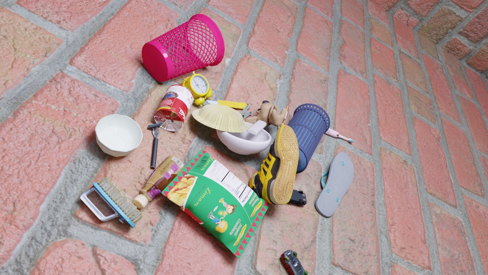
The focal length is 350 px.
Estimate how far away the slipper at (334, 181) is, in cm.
121.6
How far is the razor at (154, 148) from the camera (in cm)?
97.9
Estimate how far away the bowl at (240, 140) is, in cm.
109.3
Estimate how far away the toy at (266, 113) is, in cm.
120.3
